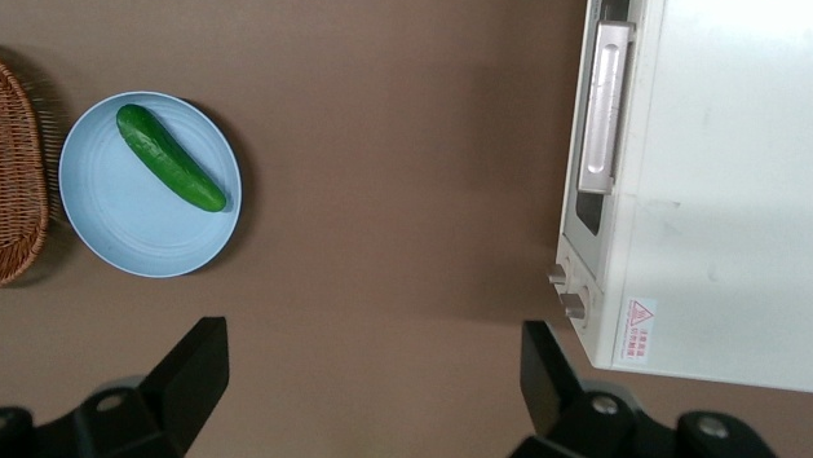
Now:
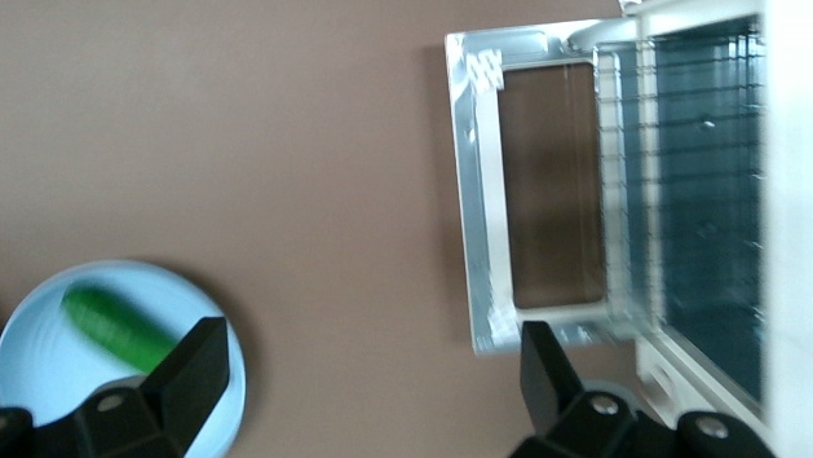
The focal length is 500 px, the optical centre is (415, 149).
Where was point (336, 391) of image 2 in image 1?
[310, 236]
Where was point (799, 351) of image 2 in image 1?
[637, 207]
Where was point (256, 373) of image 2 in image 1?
[251, 206]
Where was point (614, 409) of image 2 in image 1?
on the gripper
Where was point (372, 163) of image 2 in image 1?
[371, 55]
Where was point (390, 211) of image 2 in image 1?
[378, 97]
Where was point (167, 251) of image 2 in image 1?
[200, 96]
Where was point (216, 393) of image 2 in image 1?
on the gripper
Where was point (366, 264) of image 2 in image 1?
[351, 137]
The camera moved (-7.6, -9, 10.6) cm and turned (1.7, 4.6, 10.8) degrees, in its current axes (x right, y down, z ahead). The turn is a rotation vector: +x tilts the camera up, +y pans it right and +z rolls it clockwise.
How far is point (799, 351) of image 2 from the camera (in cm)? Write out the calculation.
In image 1: (637, 207)
Lens distortion: small
With the camera's turn undone = (637, 207) rotated by (-1.7, -4.6, -10.8) degrees = (599, 182)
Shift in x = 599 − 799 = -200 px
Pixels from centre = 599 − 415 = 184 px
Depth = (focal length × move right − pixels from centre × move ahead) / shift = (500 × (-7.6) − 184 × 10.6) / (-200) = (-3800 − 1950.4) / (-200) = -5750.4 / (-200) = 28.8 cm
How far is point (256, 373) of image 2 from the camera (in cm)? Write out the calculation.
In image 1: (251, 206)
Lens distortion: small
With the camera's turn undone = (251, 206) rotated by (-1.7, -4.6, -10.8) degrees = (220, 258)
Shift in y = 258 − 373 = -115 px
Pixels from centre = 258 − 149 = 109 px
Depth = (focal length × move down − pixels from centre × move ahead) / shift = (500 × (-9) − 109 × 10.6) / (-115) = (-4500 − 1155.4) / (-115) = -5655.4 / (-115) = 49.2 cm
